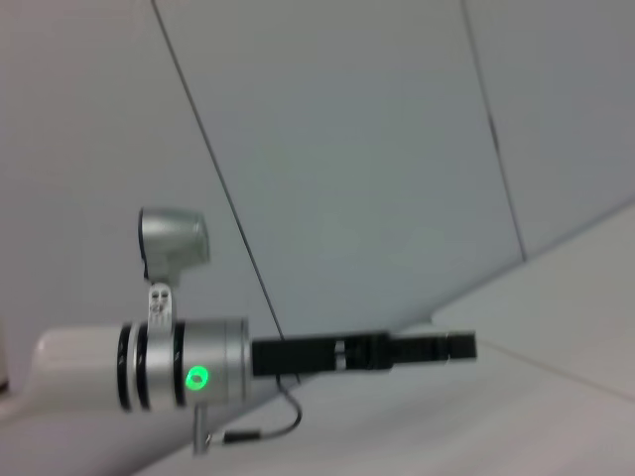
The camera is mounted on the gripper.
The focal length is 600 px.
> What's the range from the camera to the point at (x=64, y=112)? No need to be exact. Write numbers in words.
sixty-one centimetres
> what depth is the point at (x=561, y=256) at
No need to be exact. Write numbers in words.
eighty-five centimetres
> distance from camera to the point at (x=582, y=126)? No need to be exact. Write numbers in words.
eighty-seven centimetres
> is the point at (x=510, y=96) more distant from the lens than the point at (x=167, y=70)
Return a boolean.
true
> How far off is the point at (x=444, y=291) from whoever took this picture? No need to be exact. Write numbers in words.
eighty-four centimetres
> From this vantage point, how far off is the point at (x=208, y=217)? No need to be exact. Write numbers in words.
sixty-nine centimetres
